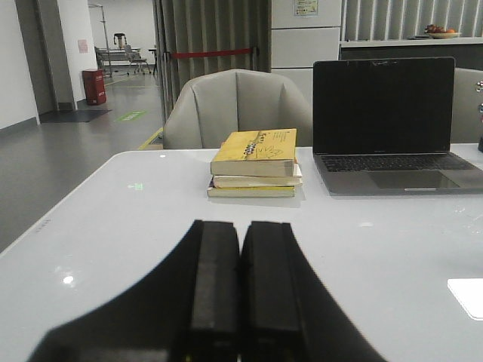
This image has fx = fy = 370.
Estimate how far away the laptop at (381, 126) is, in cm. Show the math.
Physical size ~ 29.0 cm
Edge pixels: (313, 128), (451, 125)
Size in pixels = sqrt((451 - 313)**2 + (128 - 125)**2) = 138 px
Distance from the camera = focal length * physical size / size in pixels = 370 * 29.0 / 138 = 77.8 cm
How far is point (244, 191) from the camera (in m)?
0.644
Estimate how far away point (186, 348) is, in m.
0.067
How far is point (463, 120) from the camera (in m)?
1.038
